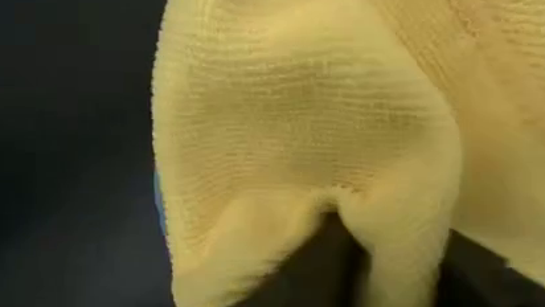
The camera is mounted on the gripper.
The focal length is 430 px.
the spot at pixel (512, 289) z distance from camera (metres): 0.060
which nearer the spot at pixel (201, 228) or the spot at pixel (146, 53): spot at pixel (201, 228)
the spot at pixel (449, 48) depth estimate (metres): 0.085
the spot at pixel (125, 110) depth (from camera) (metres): 0.146
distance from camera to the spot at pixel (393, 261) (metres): 0.075
